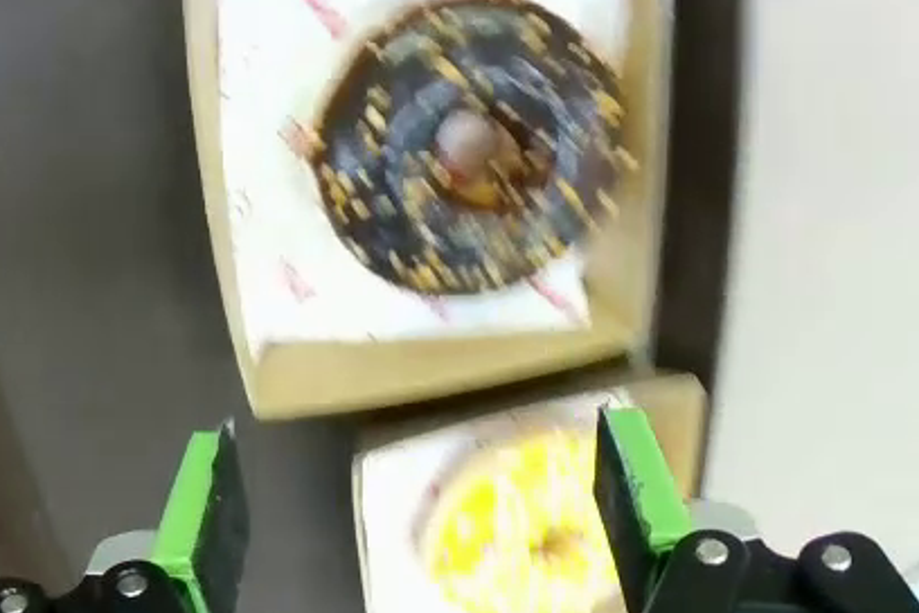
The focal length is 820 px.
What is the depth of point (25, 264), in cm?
24.2
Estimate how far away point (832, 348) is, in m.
0.35
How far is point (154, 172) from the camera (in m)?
0.24
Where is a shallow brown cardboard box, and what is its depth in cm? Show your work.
Pixel: (296, 377)
Endpoints: (202, 167), (666, 125)
Size in the image = sqrt((666 - 202)^2 + (167 - 125)^2) = 466 px
True size ≈ 14.2 cm
Depth = focal length * true size / size in the image = 820 * 14.2 / 466 = 25.0 cm
